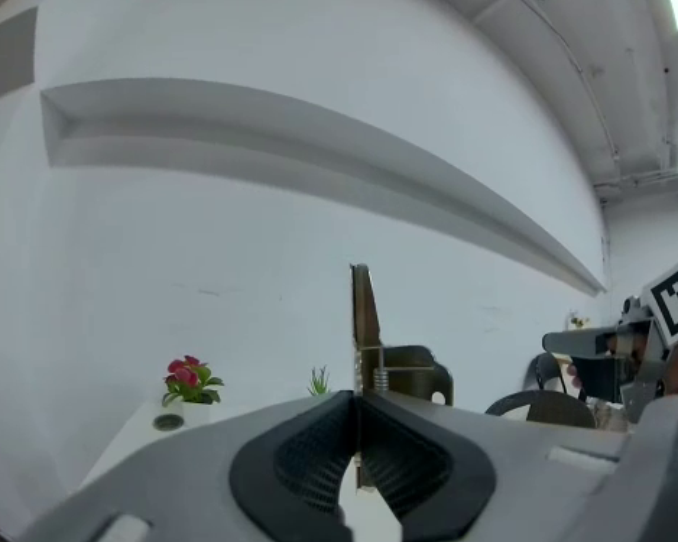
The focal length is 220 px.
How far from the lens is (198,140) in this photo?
0.488 meters

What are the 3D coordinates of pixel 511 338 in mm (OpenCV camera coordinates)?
(910, 352, 925)

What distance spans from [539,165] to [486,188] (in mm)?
725

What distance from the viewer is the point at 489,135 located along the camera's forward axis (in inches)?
27.11

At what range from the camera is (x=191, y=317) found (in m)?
0.461

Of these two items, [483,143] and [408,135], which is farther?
[483,143]

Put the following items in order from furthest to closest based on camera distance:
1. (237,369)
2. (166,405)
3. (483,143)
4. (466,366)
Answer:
(466,366), (483,143), (237,369), (166,405)

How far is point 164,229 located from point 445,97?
950 mm

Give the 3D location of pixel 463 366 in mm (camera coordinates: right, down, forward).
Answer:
(514, 394, 771)

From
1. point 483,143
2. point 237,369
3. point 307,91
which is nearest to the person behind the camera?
point 307,91

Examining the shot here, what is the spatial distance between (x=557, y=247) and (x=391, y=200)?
1.282m

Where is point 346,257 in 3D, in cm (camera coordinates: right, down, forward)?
(2.0, -3.7, 61.3)

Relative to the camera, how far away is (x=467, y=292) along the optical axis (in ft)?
2.613

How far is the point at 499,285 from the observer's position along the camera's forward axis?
0.892 m

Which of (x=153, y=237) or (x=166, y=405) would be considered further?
(x=153, y=237)

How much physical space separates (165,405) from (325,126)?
72.8 centimetres

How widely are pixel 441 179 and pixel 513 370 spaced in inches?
43.95

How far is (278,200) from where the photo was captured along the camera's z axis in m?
0.557

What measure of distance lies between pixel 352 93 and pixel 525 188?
33.91 inches

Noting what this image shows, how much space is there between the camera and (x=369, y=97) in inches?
19.12

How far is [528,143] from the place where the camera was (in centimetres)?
85.5

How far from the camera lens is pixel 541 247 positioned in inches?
43.34

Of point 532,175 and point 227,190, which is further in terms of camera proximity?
point 532,175
